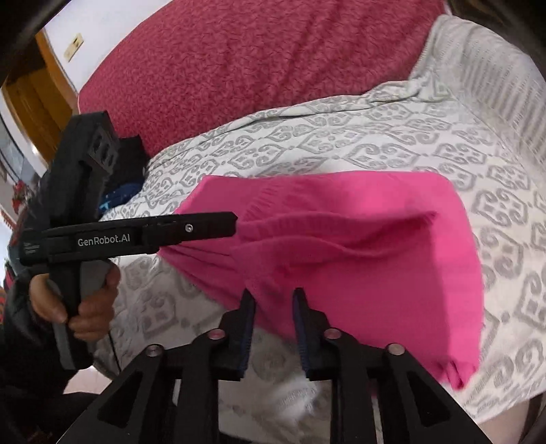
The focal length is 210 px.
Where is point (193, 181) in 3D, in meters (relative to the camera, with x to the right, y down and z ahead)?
(-0.171, -0.119, 0.417)

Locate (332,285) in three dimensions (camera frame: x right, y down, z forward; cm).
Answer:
(4.5, 3.6, 15.3)

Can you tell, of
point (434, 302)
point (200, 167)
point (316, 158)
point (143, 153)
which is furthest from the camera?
point (143, 153)

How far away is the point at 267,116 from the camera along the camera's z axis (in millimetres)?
437

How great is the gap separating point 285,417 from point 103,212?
0.709 meters

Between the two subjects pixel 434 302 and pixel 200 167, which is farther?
pixel 200 167

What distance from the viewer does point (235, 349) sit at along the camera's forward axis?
7.2 cm

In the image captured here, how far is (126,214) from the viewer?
0.461 m

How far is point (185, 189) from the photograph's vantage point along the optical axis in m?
0.413

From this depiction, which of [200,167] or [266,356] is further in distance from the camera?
[200,167]

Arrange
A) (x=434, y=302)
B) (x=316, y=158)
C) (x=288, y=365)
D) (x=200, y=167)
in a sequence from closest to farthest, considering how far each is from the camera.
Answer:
(x=434, y=302)
(x=288, y=365)
(x=316, y=158)
(x=200, y=167)

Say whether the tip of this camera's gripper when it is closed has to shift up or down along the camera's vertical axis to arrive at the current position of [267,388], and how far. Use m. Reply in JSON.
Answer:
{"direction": "down", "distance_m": 0.082}

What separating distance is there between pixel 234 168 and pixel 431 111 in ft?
1.533

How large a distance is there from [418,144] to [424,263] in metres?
0.246

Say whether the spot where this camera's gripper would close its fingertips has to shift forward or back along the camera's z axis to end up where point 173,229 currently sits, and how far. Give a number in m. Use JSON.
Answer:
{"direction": "forward", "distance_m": 0.026}

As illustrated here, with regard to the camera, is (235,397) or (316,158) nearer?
(235,397)

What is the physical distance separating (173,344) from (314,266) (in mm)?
166

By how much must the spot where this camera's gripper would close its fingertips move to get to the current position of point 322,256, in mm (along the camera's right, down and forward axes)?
(38, -22, 34)

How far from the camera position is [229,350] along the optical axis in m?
0.071

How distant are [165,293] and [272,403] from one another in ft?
0.592

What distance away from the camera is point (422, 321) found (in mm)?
108

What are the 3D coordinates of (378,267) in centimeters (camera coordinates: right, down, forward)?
(8.3, 2.3, 15.1)

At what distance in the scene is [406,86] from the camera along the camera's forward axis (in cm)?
34.3

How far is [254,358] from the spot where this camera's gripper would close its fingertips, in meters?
0.071

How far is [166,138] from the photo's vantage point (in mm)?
546

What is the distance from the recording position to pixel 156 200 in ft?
1.425

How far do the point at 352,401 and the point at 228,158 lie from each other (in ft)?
1.447
